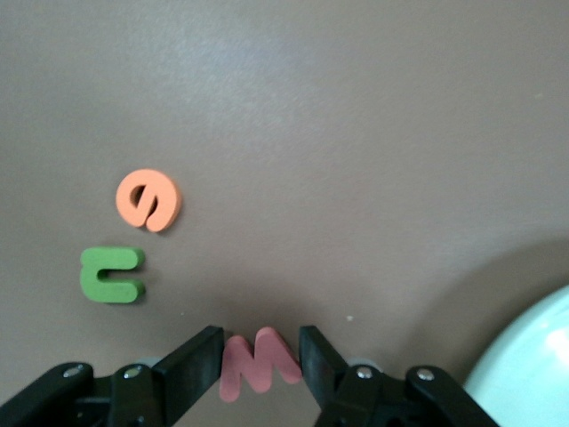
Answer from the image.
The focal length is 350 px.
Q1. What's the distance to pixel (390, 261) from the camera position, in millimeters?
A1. Close to 160 millimeters.

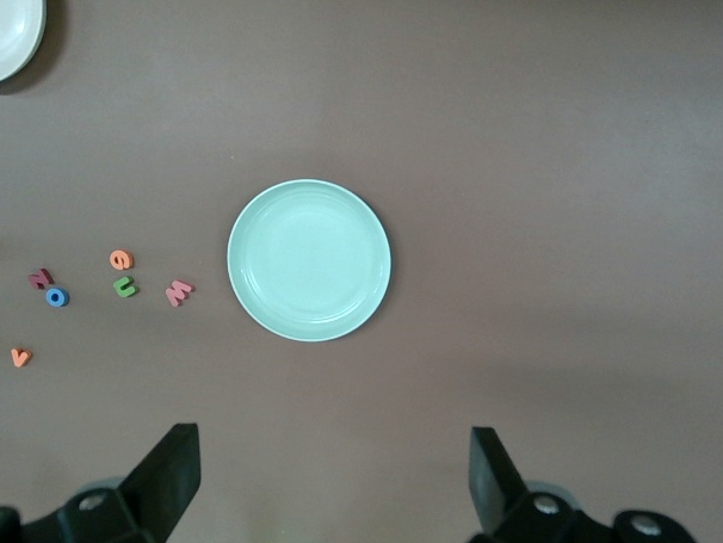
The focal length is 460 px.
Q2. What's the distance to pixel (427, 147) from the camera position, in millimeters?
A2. Close to 545 millimeters.

